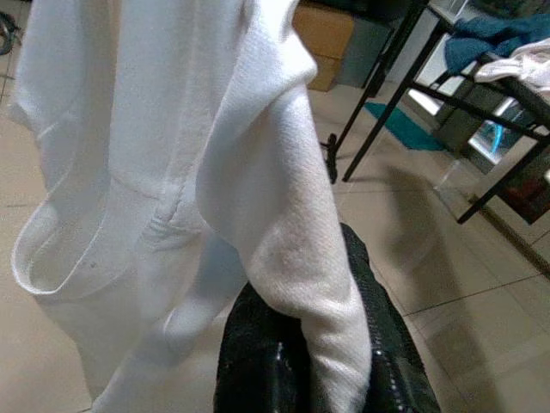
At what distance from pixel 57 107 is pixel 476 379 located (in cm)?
110.7

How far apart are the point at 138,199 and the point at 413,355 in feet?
0.425

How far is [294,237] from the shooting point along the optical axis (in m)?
0.058

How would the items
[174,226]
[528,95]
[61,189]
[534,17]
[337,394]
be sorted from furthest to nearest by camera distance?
[534,17], [528,95], [61,189], [174,226], [337,394]

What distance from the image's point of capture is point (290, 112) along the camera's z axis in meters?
0.060

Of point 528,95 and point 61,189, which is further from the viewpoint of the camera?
point 528,95

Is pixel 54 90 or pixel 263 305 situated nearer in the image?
pixel 263 305

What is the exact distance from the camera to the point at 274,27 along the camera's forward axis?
0.062m

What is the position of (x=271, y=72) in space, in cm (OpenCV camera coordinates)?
(0.0, -2.3, 6.0)

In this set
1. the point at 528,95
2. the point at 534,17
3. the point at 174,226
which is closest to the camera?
the point at 174,226

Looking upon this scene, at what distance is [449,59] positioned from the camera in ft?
2.475

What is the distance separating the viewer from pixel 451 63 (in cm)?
74.7

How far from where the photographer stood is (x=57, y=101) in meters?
0.192

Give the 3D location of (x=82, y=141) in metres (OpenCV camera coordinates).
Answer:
(-0.109, -0.035, 0.197)

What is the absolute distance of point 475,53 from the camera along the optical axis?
2.374 ft

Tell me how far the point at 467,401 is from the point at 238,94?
1075 millimetres

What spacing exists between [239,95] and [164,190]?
0.096 metres

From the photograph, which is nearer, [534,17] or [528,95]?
[528,95]

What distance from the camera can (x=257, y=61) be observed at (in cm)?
6.1

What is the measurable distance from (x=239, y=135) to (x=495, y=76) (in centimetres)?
71.2

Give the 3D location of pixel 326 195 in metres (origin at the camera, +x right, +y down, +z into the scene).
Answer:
(0.009, -0.001, 0.061)

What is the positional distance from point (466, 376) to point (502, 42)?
815mm

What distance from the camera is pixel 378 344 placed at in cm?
5.8
